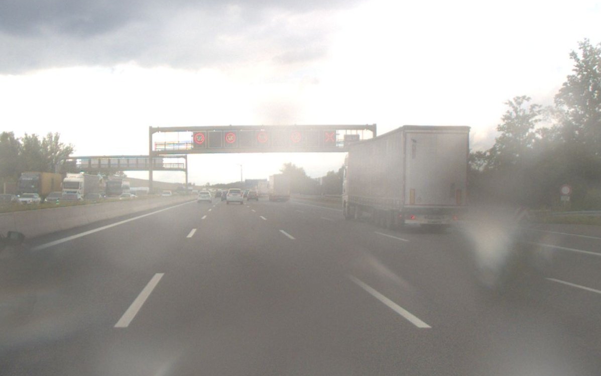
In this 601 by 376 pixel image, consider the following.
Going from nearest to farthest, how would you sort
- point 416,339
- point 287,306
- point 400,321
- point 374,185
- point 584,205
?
point 416,339
point 400,321
point 287,306
point 374,185
point 584,205

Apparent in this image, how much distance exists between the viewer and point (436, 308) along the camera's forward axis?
11.0m

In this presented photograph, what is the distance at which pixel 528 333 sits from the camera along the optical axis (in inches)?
361

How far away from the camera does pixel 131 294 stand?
11952 millimetres

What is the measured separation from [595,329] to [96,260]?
36.6 feet

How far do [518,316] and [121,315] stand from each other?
199 inches

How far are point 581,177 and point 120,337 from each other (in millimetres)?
64080

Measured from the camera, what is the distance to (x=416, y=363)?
741 cm

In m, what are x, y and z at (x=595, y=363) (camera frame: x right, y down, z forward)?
(2.71, 1.54, 7.70)

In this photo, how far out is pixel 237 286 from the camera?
1299cm

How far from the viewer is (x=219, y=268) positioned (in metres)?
16.2

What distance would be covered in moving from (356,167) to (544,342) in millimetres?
34179

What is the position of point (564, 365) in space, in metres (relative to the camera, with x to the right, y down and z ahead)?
(2.38, 1.53, 7.53)

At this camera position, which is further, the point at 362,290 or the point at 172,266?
the point at 172,266

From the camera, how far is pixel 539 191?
7023cm

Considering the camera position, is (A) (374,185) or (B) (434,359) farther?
(A) (374,185)

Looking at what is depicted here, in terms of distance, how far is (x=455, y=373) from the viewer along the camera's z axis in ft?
23.2

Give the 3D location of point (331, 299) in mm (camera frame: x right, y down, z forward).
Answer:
(437, 1537, 11824)

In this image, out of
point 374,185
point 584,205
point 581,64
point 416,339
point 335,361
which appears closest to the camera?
point 335,361

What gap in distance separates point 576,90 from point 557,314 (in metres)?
60.8

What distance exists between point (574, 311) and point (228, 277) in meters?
6.03

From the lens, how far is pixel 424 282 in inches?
561

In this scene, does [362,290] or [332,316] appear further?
[362,290]
